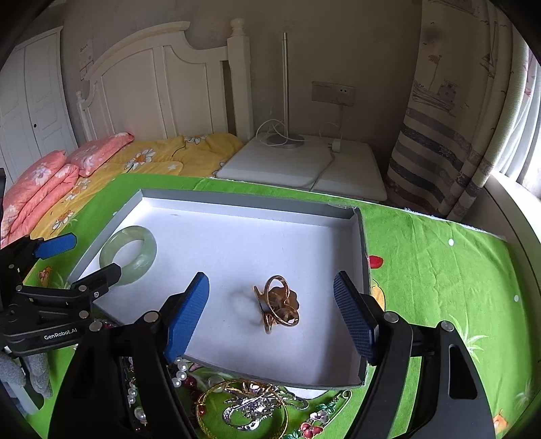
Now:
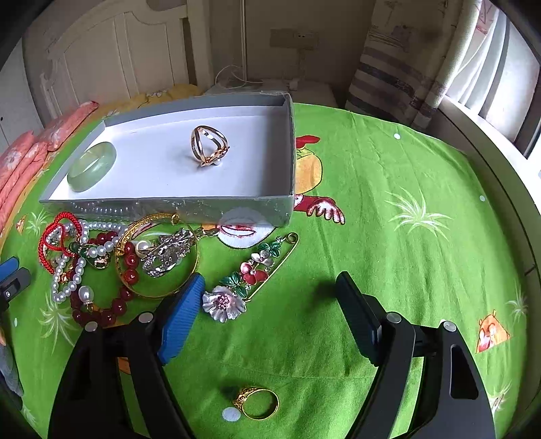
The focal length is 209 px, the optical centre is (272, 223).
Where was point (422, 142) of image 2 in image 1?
[472, 243]
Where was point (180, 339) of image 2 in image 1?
on the gripper
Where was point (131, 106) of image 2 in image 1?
[167, 149]
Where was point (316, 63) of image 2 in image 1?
[357, 121]
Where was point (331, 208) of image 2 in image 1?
hidden
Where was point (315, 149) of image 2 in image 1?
[379, 277]
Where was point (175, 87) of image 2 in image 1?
[214, 135]
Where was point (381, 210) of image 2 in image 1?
hidden
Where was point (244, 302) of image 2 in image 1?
out of view
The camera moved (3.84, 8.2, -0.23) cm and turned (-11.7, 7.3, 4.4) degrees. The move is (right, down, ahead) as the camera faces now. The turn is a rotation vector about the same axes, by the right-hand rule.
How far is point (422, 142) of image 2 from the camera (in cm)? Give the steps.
Match in image 1: (472, 243)
Lens distortion: too large to triangulate
Estimated depth ≈ 22.7 cm
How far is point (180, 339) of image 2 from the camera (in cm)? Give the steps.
Match in image 1: it moves with the camera, so can't triangulate
Estimated depth ≈ 7.5 cm
